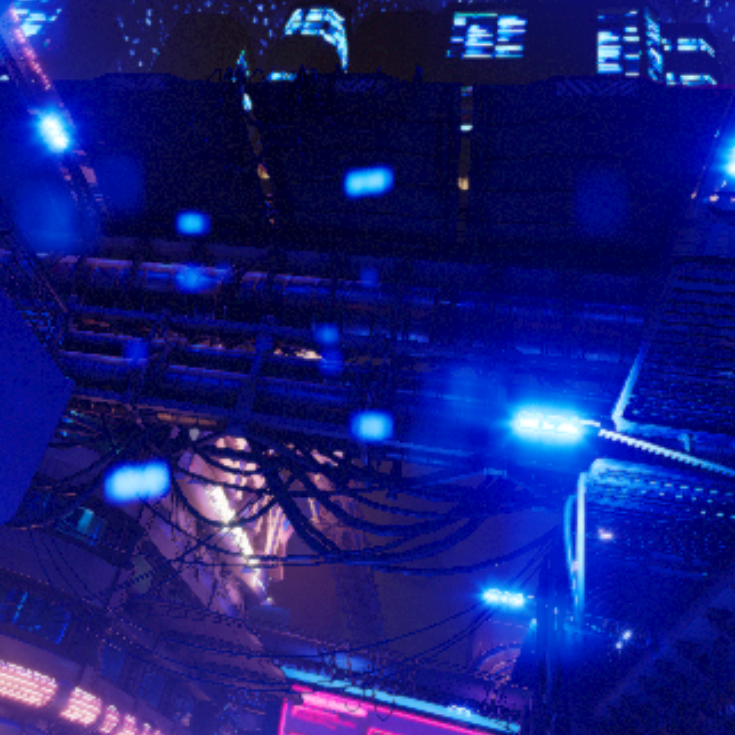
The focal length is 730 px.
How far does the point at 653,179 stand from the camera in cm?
1440

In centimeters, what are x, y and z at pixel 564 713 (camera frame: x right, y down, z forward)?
(543, 976, 2275)

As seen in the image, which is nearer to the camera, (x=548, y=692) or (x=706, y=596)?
(x=548, y=692)

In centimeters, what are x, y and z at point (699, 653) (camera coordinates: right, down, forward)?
(605, 526, 1514)

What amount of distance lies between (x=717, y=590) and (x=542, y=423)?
4735 millimetres

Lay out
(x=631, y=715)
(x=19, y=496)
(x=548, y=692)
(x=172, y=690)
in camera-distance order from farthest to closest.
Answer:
1. (x=172, y=690)
2. (x=631, y=715)
3. (x=19, y=496)
4. (x=548, y=692)

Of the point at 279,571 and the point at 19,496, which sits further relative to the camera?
the point at 279,571

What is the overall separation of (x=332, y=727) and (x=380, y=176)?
34235mm

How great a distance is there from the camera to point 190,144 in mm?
15367

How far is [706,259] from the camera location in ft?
22.2

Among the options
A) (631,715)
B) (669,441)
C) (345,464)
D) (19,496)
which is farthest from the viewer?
(631,715)

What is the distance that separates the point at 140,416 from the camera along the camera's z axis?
1559 centimetres

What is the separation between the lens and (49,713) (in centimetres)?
2040

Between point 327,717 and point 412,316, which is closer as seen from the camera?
point 412,316

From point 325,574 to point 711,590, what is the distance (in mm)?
71301

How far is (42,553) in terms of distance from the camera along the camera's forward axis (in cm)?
2168

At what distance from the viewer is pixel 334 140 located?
1468 centimetres

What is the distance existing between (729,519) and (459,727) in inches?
1317

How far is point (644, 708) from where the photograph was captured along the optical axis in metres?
19.0

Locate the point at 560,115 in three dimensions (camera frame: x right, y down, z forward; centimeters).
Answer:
(339, -459, 1342)

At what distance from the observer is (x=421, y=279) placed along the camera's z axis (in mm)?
17195

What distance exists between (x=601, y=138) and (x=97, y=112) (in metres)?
10.3

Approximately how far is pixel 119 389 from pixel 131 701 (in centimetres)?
1579
